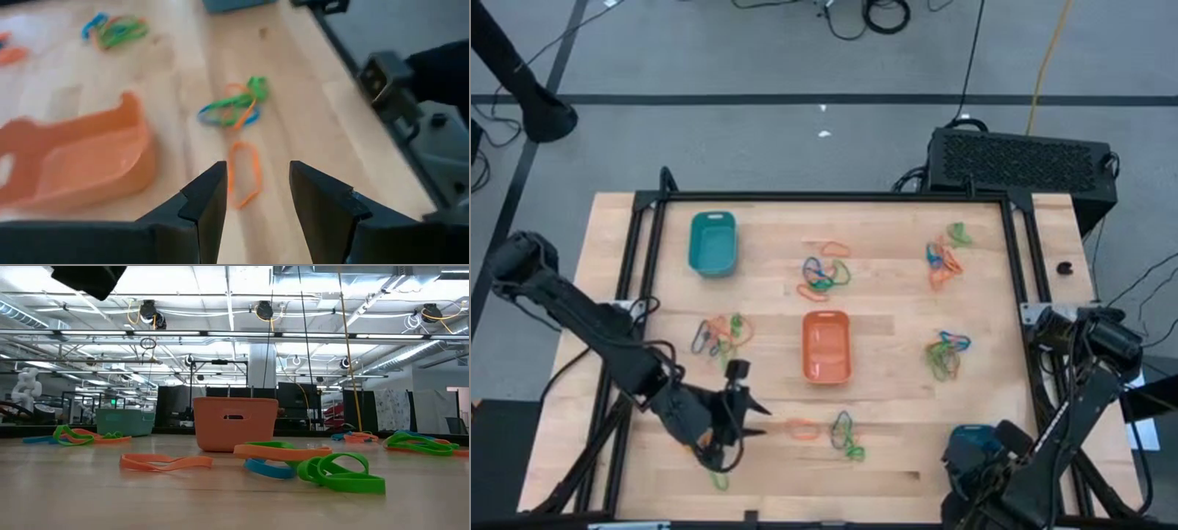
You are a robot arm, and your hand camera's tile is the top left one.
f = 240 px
Which object lies further away from the lens, the spot at pixel 152,164 or the spot at pixel 15,84?
a) the spot at pixel 15,84 b) the spot at pixel 152,164
a)
What distance separates the spot at pixel 419,181 from the camera?
a) 0.399 m b) 0.237 m
b)
Can you tell how far the spot at pixel 254,164 is from the camera?
a) 0.130 m b) 0.262 m
b)
